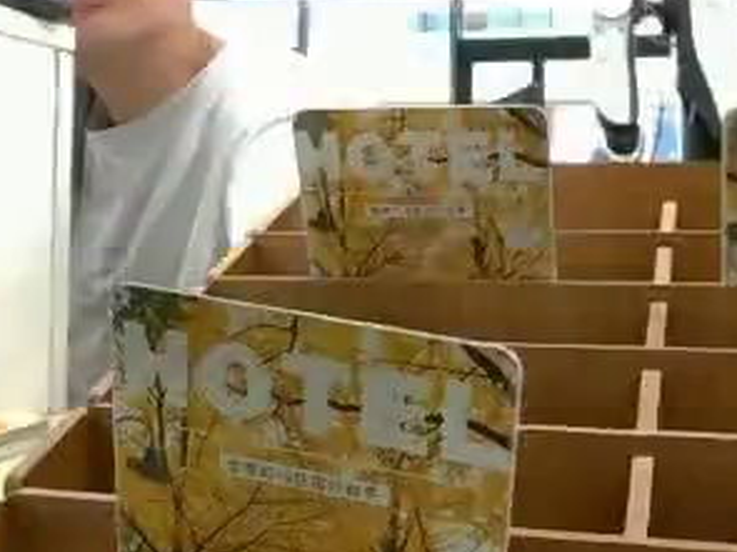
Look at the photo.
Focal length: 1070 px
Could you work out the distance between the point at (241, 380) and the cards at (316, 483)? The Euclidean distance from the point at (241, 380) to the cards at (316, 483) measures 1.5 centimeters.
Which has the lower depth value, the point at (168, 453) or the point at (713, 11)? Of the point at (168, 453) and the point at (713, 11), nearest the camera position is the point at (168, 453).
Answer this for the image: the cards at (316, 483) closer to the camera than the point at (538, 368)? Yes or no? Yes.
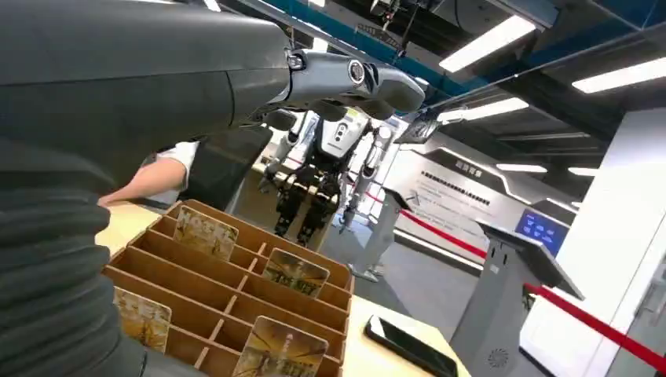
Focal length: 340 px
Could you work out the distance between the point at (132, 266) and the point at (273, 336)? The Euclidean distance from the point at (132, 266) to the point at (273, 336) measures 12.2 centimeters.
